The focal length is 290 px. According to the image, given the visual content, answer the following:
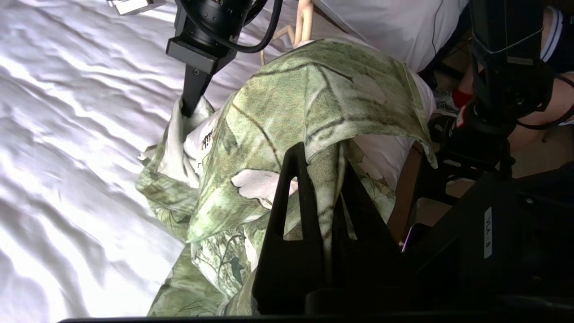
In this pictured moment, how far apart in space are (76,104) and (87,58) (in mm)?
103

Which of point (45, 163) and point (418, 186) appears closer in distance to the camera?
point (45, 163)

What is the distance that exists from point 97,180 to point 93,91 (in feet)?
0.536

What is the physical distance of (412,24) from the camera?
1.075 meters

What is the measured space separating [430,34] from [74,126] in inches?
45.88

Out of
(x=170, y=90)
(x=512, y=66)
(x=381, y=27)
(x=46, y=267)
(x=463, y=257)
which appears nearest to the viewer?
(x=463, y=257)

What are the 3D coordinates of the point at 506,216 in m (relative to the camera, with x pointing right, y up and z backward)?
(0.159, -0.036, -0.206)

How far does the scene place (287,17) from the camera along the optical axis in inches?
26.00

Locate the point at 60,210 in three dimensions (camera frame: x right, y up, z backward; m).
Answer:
(-0.284, -0.056, -0.360)

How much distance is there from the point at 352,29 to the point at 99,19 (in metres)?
0.965

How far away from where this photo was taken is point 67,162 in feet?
1.295

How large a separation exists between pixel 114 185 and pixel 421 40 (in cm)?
114.5

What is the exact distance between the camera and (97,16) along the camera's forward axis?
0.535 m

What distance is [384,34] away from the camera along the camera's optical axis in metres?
1.152

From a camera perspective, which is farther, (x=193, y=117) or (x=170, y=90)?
(x=170, y=90)

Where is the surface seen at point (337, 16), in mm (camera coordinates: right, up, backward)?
(215, 627, -1208)

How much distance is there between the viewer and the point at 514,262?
7.18 inches

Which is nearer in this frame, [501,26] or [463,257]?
[463,257]

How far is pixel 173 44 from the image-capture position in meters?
0.275

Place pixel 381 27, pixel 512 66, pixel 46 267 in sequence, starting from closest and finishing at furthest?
pixel 46 267, pixel 512 66, pixel 381 27

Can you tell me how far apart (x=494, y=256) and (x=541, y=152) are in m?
1.813

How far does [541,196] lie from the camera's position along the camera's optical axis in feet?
0.674

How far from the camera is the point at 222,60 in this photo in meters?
0.298
